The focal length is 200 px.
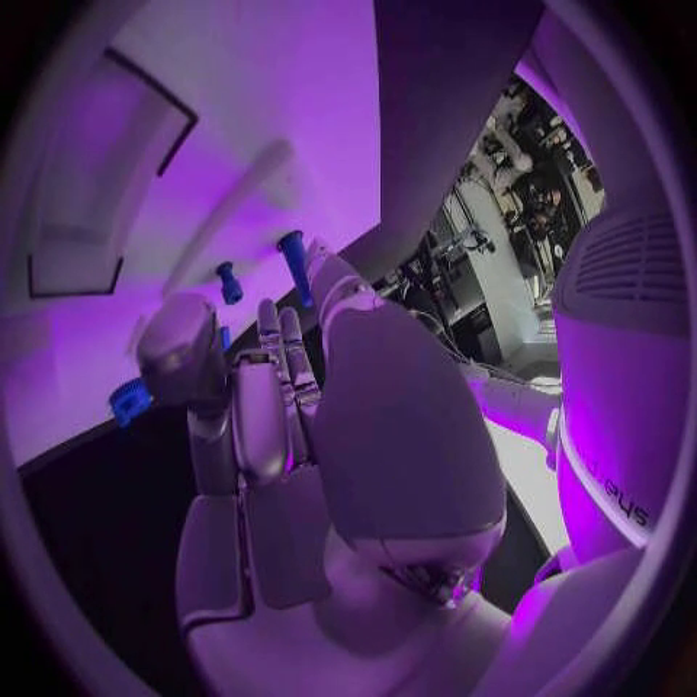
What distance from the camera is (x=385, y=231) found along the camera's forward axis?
0.265m

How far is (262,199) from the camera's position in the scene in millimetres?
86

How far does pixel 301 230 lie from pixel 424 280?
1.949 ft

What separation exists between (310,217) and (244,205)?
0.057 m

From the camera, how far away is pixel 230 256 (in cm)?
10.5

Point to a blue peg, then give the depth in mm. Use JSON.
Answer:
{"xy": [296, 262], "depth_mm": 126}

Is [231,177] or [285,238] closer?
[231,177]

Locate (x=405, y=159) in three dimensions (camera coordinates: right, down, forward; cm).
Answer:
(5.1, -12.5, 13.0)

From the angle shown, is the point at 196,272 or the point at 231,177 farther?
the point at 196,272

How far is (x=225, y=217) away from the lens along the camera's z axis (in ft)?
0.260

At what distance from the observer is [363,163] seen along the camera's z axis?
11.1 centimetres

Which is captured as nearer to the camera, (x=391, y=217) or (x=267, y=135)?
(x=267, y=135)

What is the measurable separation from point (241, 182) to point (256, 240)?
0.040m

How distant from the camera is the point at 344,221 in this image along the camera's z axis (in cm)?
16.9

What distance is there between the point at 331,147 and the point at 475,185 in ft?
10.445

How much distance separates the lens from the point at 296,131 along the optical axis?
6.6cm

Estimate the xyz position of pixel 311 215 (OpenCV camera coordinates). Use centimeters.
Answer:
(-2.4, -7.6, 12.9)

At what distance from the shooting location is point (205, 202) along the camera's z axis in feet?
0.221
